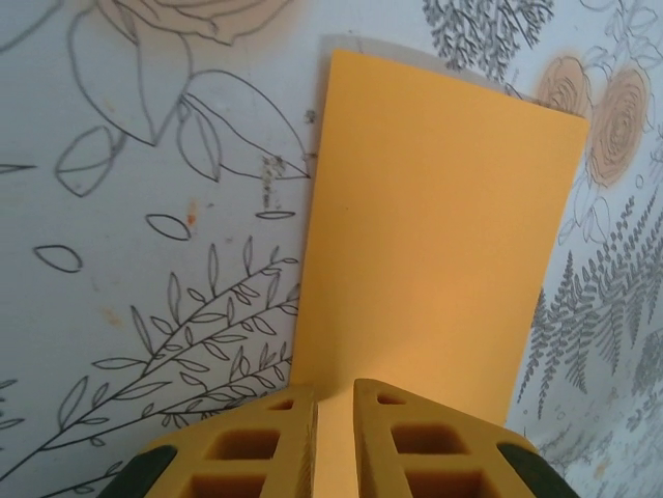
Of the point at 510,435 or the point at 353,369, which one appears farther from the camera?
the point at 353,369

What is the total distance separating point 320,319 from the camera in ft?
0.290

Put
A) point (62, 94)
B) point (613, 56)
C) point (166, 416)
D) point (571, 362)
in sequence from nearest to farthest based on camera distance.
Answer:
point (62, 94)
point (166, 416)
point (613, 56)
point (571, 362)

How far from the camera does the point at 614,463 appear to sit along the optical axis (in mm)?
270

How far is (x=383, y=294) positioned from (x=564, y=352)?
117 mm

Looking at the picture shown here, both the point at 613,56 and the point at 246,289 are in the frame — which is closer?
the point at 246,289

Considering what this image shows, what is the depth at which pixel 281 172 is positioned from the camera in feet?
0.242

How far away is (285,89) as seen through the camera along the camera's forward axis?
70 millimetres

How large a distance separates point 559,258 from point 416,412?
0.326 ft

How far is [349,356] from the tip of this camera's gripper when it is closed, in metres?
0.011

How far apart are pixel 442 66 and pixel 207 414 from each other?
0.087m

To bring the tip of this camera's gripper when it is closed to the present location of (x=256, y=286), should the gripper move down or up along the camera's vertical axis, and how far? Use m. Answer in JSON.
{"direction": "up", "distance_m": 0.028}

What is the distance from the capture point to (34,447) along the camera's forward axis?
0.209 ft

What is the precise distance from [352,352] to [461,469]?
0.042 metres

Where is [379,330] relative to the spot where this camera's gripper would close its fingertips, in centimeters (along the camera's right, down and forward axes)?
(1.1, -1.5, 0.6)

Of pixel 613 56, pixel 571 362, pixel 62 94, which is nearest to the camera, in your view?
pixel 62 94

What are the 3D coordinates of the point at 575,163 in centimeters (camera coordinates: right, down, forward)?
(7.9, -2.7, 12.9)

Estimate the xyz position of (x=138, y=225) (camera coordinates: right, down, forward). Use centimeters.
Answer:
(-2.9, -0.4, 6.3)

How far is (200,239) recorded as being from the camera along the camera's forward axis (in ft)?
0.226

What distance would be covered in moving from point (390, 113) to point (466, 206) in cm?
3.6

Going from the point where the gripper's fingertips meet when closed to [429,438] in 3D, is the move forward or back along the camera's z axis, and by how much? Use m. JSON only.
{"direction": "back", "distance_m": 0.022}

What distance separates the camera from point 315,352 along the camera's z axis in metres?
0.090

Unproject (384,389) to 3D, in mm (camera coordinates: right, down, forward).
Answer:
(12, 29, 84)

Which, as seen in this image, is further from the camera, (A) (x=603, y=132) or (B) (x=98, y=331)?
(A) (x=603, y=132)

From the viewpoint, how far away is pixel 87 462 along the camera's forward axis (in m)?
0.069

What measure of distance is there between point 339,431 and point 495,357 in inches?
2.53

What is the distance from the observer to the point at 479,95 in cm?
9.5
